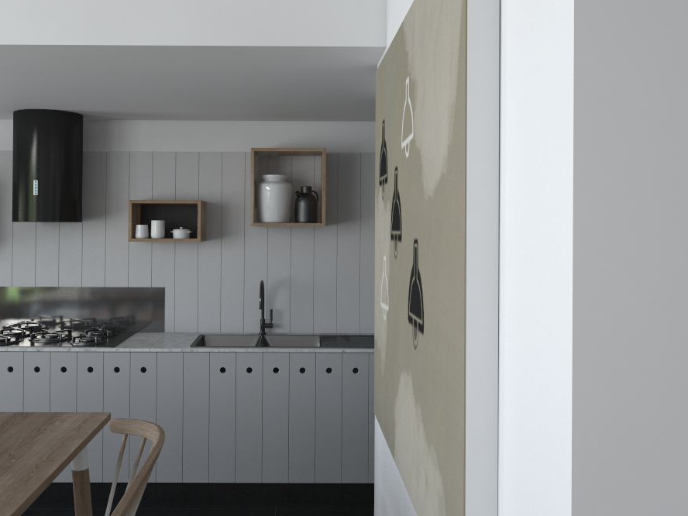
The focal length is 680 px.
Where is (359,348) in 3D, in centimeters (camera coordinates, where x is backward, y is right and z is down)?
(-402, 9, 52)

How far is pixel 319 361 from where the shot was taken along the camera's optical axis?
3.98m

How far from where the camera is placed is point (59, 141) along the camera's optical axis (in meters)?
4.00

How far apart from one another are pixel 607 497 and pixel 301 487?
10.9 feet

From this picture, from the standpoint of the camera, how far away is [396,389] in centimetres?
196

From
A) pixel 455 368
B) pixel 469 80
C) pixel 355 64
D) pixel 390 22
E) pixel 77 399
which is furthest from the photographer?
pixel 77 399

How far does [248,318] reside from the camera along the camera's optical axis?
4.51 metres

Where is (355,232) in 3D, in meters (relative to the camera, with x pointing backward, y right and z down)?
(-4.53, 0.07, -0.17)

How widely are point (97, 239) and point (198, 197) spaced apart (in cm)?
72

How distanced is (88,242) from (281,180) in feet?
4.43

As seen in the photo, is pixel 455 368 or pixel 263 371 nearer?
pixel 455 368

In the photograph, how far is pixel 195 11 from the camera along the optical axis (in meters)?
2.54

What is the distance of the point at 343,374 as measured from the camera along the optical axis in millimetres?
3995

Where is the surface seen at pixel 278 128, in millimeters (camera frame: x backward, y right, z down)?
(-4468, -434, -857)

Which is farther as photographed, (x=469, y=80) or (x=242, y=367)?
(x=242, y=367)

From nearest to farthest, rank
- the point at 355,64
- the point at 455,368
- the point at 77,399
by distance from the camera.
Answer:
the point at 455,368 → the point at 355,64 → the point at 77,399

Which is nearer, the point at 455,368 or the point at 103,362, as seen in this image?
the point at 455,368

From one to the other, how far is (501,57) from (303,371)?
3.59 metres

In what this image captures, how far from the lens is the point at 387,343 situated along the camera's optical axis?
7.05ft

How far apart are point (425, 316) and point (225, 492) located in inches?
114

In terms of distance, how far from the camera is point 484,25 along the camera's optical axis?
1.15m

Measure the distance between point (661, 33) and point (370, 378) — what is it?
3.30 metres

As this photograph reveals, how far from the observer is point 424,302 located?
1535 millimetres
